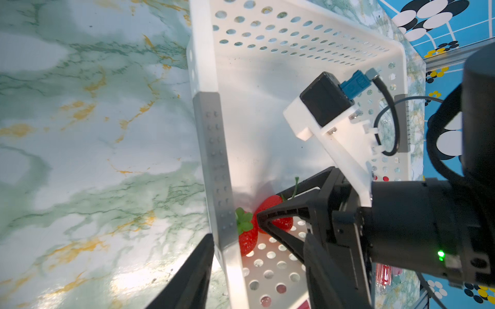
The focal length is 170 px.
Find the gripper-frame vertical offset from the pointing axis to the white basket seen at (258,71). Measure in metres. It's 0.069 metres up.
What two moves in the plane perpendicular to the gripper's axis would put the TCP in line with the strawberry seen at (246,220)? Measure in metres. It's 0.008 metres left and 0.051 metres down in the gripper's frame.
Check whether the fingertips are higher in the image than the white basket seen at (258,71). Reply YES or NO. NO.
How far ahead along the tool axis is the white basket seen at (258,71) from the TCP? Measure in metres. 0.159 metres from the fingertips.
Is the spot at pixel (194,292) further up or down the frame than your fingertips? In the frame, the spot at pixel (194,292) appears further down.
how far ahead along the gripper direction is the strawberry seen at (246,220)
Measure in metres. 0.059 metres along the approach axis.
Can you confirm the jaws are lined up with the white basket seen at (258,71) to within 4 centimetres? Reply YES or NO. NO.
